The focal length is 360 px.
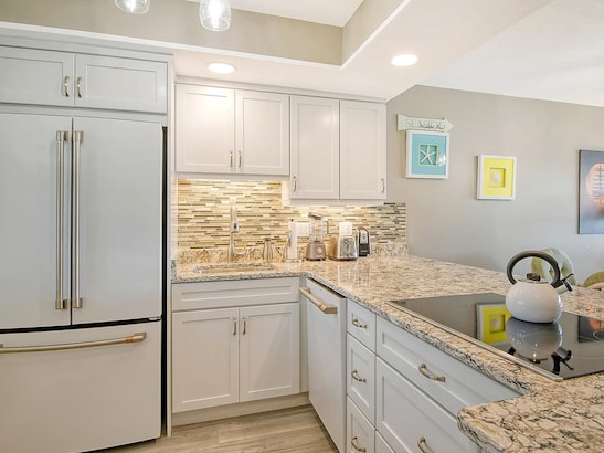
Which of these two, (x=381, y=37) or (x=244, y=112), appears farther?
(x=244, y=112)

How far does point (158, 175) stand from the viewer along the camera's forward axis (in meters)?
1.99

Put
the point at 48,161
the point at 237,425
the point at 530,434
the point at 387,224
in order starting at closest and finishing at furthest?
the point at 530,434 < the point at 48,161 < the point at 237,425 < the point at 387,224

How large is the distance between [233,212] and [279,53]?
1.12 m

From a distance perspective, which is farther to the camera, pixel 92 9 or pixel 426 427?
pixel 92 9

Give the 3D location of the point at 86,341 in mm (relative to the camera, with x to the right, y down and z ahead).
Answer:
(-1108, 596, 1913)

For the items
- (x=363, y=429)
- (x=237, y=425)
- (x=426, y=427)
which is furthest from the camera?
(x=237, y=425)

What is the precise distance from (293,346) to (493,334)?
148 centimetres

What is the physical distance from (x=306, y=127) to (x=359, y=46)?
2.41 ft

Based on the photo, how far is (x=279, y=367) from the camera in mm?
2284

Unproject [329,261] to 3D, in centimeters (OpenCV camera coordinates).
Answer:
(21, 26, 273)

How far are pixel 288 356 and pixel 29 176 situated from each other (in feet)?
5.63

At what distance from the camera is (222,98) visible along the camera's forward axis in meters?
2.43

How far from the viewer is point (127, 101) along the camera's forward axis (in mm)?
1990

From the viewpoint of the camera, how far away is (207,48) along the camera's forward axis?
79.5 inches

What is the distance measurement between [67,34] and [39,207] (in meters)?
0.87

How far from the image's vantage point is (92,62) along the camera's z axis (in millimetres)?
1946

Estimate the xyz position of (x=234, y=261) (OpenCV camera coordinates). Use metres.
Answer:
(-0.49, 0.26, 2.69)

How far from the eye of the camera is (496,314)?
123 centimetres

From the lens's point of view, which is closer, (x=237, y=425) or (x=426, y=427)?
(x=426, y=427)

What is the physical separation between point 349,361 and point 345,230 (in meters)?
1.27

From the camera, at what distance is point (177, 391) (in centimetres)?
213

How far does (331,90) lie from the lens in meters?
2.61
